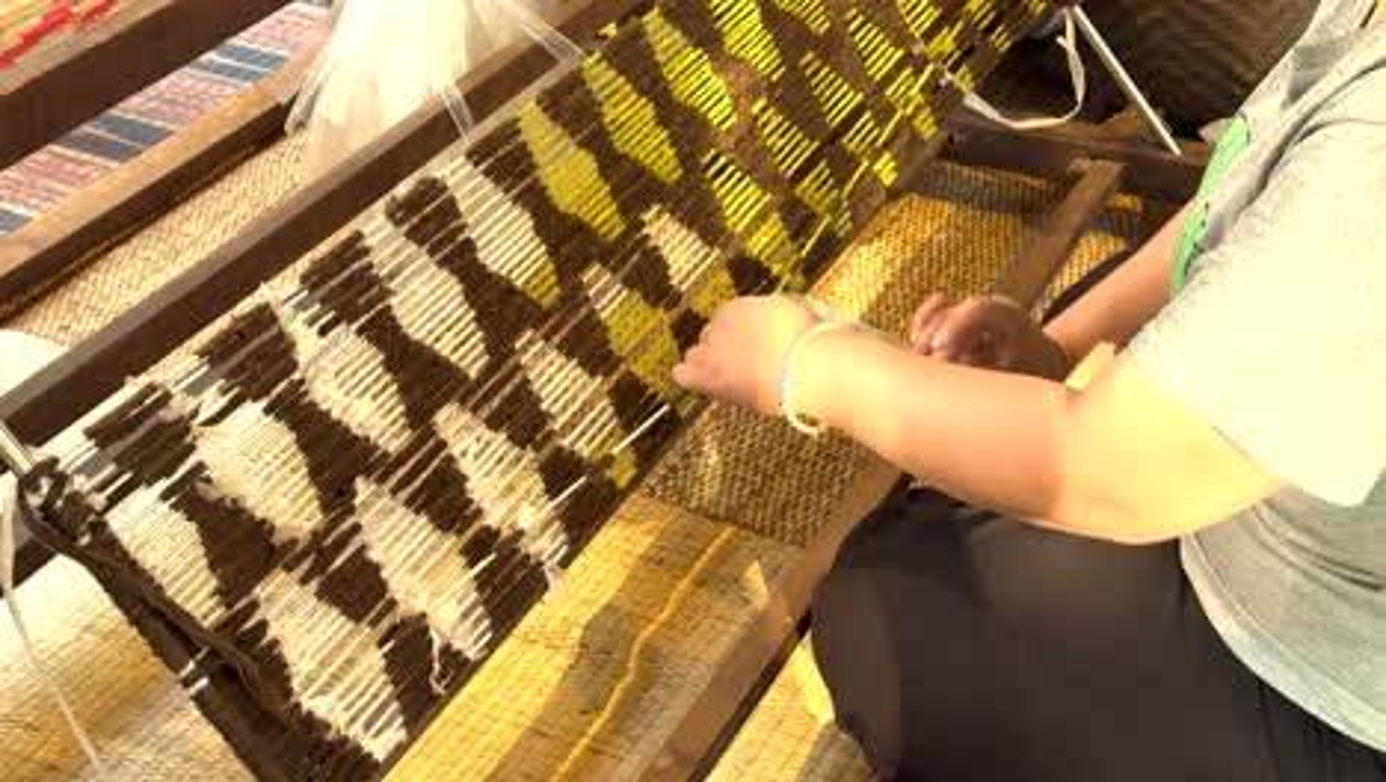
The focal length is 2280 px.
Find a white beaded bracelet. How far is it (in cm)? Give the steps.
Location: (789, 377)
Edges: (792, 425), (818, 324)
Span in pixels = √((818 - 792)² + (425 - 324)²) = 104 px
True span ≈ 7.0 cm
Depth = focal length · true span / span in pixels = 2280 · 7.0 / 104 = 153.5 cm
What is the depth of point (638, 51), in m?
1.659
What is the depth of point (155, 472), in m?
1.383
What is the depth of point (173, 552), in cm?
139.4
